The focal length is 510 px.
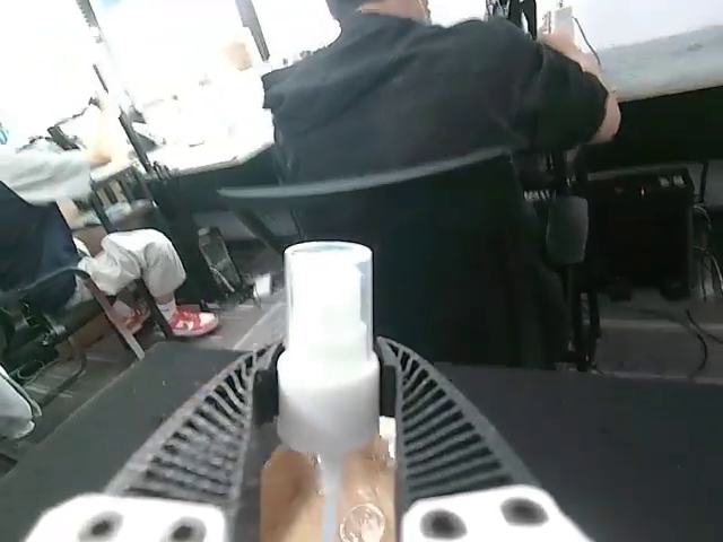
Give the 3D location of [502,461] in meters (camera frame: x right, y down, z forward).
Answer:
(0.025, 0.034, 0.088)

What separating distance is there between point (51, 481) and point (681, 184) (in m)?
1.465

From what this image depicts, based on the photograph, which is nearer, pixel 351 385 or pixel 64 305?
pixel 351 385

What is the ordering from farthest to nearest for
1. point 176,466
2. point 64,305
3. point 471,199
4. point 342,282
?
1. point 64,305
2. point 471,199
3. point 342,282
4. point 176,466

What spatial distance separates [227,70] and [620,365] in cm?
193.7

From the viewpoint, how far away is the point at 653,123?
127.2 centimetres

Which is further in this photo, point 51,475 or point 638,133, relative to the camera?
point 638,133

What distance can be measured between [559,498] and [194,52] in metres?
2.399

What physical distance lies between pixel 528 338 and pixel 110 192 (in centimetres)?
200.7

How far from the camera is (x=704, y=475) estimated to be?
0.345 m

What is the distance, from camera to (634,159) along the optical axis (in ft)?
4.402

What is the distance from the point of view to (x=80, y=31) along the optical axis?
241.1cm

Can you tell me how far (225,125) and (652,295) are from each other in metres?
1.872

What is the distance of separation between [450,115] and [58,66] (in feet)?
7.800

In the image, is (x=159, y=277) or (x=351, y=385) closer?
(x=351, y=385)

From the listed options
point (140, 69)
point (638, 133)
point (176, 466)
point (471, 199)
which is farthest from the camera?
point (140, 69)

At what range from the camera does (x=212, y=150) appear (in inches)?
83.98

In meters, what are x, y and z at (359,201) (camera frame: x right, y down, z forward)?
(0.007, -0.085, 0.679)

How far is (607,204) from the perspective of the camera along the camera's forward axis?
4.617ft

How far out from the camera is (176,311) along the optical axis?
2250 millimetres

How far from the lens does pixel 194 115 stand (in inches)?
95.33

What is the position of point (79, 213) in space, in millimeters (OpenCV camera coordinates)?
(-1173, -219, 2194)

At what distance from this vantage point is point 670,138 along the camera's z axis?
1285 millimetres
